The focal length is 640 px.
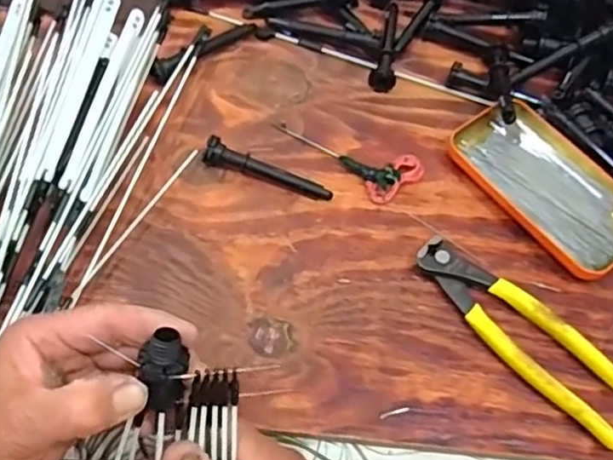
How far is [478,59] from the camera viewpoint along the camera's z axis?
0.542 m

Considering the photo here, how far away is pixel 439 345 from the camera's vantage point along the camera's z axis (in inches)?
16.36

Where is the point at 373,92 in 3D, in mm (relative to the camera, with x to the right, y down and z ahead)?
(53, -110, 519)

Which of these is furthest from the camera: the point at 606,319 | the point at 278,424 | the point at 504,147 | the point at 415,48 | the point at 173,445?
the point at 415,48

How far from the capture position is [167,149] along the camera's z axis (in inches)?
18.60

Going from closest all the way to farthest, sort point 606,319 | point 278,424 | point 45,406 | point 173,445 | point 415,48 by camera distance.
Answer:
point 45,406
point 173,445
point 278,424
point 606,319
point 415,48

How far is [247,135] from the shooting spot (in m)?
0.489

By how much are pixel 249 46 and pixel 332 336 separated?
0.256 meters

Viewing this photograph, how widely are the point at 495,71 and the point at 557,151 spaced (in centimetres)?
8.1

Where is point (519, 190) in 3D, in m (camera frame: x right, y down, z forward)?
(0.159, -0.029, 0.483)

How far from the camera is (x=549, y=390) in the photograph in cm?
39.4

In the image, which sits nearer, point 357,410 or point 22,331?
point 22,331

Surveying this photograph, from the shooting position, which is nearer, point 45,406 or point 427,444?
point 45,406

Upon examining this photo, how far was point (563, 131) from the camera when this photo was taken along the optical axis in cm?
49.3

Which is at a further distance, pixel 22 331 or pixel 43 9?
pixel 43 9

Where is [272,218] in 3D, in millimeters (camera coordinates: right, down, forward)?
(-24, -8, 452)

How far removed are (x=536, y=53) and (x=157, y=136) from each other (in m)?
0.317

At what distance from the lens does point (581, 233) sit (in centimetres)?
46.4

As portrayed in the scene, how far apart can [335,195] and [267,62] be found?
0.443 feet

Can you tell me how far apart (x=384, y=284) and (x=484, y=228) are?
0.289ft

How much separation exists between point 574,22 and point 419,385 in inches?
13.52

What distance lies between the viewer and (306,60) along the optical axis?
0.530 meters

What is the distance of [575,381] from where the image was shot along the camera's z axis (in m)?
0.410
